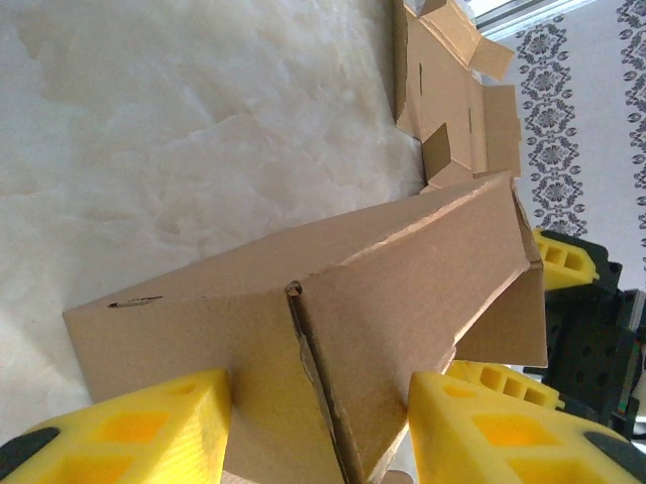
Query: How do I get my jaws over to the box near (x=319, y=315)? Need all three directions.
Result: 0.0 cm left; 2.6 cm up; 0.6 cm back
